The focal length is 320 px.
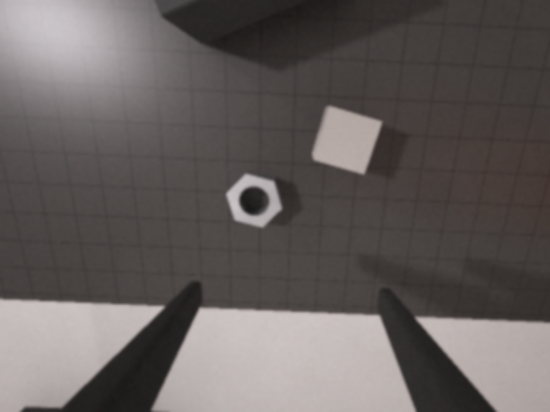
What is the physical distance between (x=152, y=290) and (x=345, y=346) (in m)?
1.084

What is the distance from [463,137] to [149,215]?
223mm

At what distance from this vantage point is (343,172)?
0.709 ft

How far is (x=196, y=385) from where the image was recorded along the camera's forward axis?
1272 millimetres

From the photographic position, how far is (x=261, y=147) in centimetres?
21.7

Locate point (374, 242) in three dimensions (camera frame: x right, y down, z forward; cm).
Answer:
(7.4, 2.7, 22.8)

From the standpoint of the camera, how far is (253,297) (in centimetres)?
25.0

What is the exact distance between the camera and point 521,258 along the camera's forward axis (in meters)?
0.221

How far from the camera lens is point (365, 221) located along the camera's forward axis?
0.224 metres

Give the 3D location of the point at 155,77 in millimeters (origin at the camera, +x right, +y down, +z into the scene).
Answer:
(-75, -82, 211)

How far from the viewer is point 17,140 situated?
231 millimetres

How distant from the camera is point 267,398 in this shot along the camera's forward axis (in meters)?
1.265
